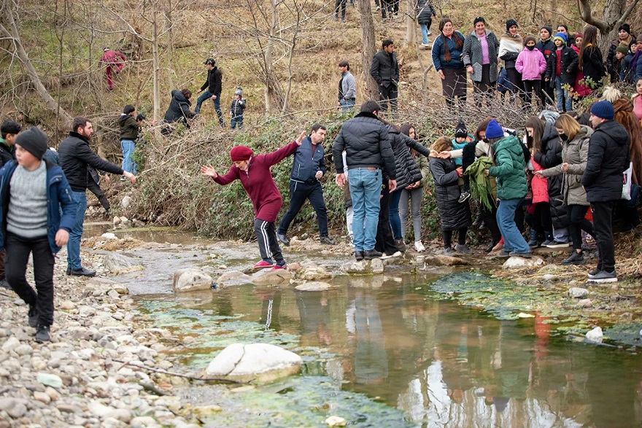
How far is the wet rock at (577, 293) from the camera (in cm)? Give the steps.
Edge pixels: (568, 292), (588, 292)
Real size parallel to the image plane: about 23.7 cm
Size in pixels = 588 - 568 = 20 px
Focal length: about 710 px
Depth = focal length * real size / size in pixels = 710 * 23.7 / 20 = 841.4 cm
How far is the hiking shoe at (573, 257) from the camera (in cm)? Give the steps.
Edge pixels: (561, 262), (584, 259)
Real size parallel to the image plane: about 32.6 cm
Size in pixels = sqrt((584 - 561)^2 + (262 - 259)^2) = 23 px
Depth = focal length * real size / size in pixels = 710 * 32.6 / 23 = 1006.3 cm
